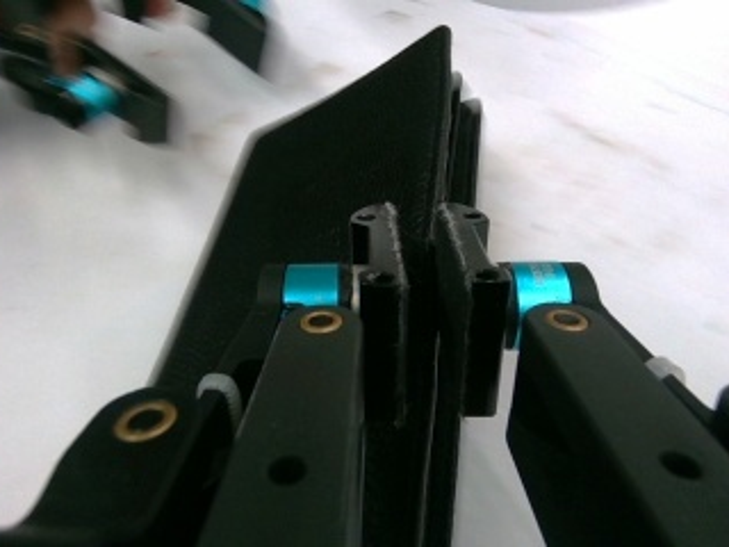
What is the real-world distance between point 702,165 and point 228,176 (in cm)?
17.6

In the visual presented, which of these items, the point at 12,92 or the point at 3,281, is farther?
the point at 12,92

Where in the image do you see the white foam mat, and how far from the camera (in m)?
(693, 172), 0.160 m

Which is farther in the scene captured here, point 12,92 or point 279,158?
point 12,92

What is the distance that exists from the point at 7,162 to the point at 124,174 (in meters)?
0.076

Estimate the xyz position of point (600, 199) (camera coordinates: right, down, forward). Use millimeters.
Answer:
(78, -25, 162)

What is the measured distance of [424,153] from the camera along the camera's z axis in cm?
12.5

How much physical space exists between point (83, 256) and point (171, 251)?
0.041 m

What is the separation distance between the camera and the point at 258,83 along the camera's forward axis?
243mm

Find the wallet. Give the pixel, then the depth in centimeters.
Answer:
[292, 217], 14.3 centimeters

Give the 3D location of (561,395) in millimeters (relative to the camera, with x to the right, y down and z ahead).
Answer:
(23, 14, 57)

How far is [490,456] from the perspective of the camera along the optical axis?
4.95 inches

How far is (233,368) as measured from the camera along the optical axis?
0.065m

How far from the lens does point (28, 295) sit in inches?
7.69

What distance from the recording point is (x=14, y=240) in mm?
216

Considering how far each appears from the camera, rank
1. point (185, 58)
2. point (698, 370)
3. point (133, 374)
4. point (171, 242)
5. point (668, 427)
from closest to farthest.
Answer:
1. point (668, 427)
2. point (698, 370)
3. point (133, 374)
4. point (171, 242)
5. point (185, 58)

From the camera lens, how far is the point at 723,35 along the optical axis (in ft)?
0.635

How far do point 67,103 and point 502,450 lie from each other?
0.554 feet

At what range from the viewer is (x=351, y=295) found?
0.078 metres
